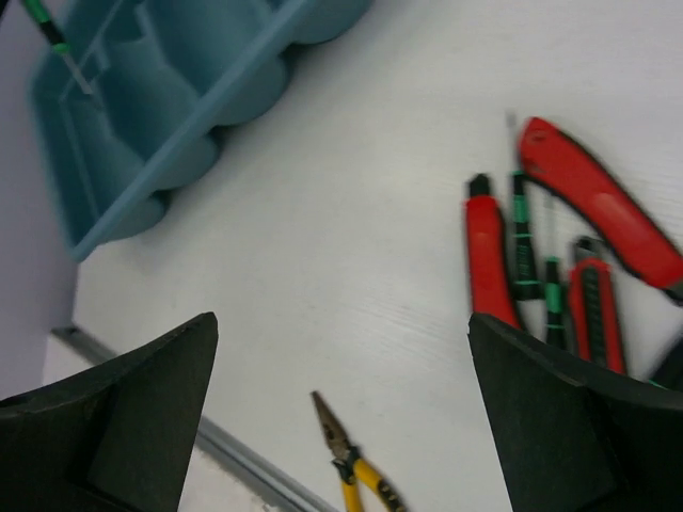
### If every pixel's x were replaced by width minus x, which side would the handle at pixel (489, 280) land on, right or left?
left

### For the handle to be kept by the crop, which half of the frame should be trimmed off, left or right?
left

